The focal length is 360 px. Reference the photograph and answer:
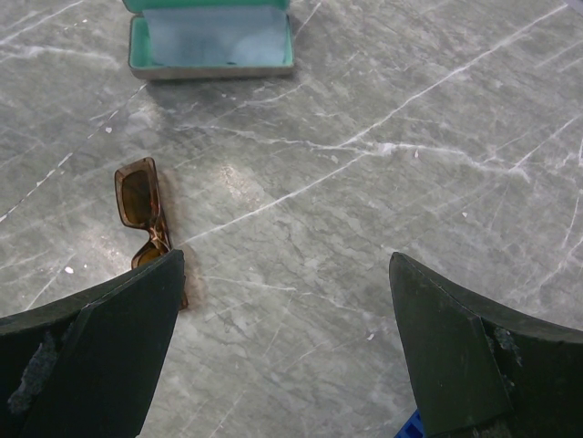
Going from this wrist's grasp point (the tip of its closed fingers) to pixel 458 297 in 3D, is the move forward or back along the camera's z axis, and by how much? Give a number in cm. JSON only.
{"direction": "back", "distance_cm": 5.4}

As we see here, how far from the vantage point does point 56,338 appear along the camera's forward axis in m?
0.07

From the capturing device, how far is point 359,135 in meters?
0.37

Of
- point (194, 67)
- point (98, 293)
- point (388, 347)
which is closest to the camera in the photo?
point (98, 293)

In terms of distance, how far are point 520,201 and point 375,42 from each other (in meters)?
0.23

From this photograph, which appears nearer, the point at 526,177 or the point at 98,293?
the point at 98,293

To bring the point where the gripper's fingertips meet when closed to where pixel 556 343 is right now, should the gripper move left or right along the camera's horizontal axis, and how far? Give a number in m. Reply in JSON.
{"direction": "right", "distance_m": 0.047}

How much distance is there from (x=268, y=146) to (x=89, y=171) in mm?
179

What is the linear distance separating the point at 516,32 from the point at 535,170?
15.8 cm

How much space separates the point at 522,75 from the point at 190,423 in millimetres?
484

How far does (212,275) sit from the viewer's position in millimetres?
341

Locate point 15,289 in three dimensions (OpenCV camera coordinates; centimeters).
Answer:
(-26.5, 6.8, 33.3)

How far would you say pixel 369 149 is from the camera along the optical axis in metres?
0.37

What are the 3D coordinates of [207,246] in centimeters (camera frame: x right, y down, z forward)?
(-8.7, 2.9, 34.5)

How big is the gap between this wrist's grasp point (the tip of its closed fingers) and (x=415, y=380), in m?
0.07

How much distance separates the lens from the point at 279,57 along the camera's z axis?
0.37 metres

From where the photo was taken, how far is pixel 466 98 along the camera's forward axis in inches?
14.90

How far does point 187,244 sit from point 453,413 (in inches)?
11.62

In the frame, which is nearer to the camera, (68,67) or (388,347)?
(388,347)

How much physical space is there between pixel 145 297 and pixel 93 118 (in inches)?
12.73

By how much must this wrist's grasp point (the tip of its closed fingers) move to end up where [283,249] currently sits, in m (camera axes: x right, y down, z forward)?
(-0.009, 0.013, 0.197)

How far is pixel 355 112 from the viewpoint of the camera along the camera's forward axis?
0.37 meters

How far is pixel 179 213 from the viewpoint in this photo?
1.146 ft

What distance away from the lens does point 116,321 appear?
0.10 m

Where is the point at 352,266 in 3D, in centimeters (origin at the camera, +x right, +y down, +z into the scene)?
(5.2, 4.8, 34.6)

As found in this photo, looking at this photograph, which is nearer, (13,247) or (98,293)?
(98,293)

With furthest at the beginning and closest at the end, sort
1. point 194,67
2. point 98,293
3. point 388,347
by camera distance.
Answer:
point 194,67
point 388,347
point 98,293
